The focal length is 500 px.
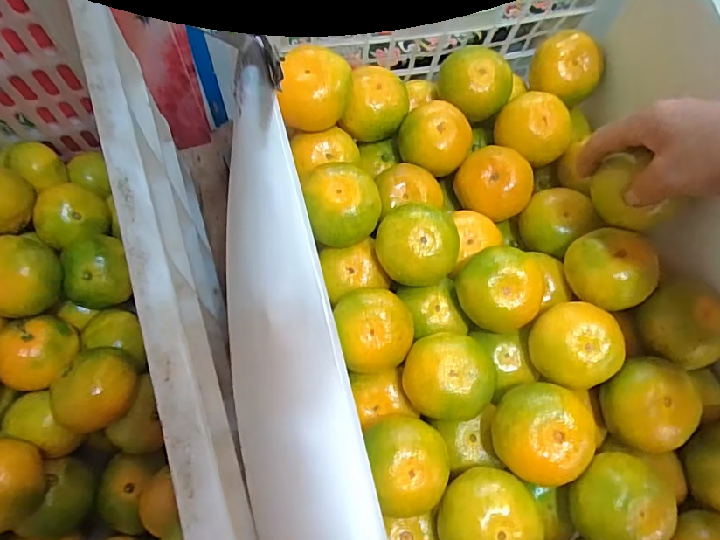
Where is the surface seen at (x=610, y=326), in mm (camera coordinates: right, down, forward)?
(180, 41, 366)

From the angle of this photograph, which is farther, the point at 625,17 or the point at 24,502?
the point at 625,17

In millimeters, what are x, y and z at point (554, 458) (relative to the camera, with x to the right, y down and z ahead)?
(129, 126, 338)

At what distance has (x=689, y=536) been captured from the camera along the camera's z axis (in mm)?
355

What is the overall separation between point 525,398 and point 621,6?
34.7 centimetres

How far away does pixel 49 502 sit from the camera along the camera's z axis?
401 mm

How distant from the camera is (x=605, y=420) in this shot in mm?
379

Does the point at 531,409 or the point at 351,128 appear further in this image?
the point at 351,128

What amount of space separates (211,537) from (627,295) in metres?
0.331

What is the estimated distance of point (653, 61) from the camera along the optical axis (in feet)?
1.395

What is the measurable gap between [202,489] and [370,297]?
0.615ft

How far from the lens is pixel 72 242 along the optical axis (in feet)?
1.515

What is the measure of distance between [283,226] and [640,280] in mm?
276

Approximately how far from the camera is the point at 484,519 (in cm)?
32.9

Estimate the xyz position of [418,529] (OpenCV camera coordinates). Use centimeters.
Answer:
(4.1, 18.4, 35.4)

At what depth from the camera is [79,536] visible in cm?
43.1

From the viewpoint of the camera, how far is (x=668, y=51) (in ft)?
1.332

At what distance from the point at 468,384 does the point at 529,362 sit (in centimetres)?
6.8

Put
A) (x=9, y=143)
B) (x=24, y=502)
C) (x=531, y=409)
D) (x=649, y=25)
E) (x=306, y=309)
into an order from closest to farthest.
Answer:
(x=306, y=309), (x=531, y=409), (x=24, y=502), (x=649, y=25), (x=9, y=143)

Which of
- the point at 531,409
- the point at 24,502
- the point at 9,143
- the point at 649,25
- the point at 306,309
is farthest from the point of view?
the point at 9,143

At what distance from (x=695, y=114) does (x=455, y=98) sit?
19.6cm

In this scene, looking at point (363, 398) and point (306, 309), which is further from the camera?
point (363, 398)

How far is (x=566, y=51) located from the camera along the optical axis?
47.2 centimetres
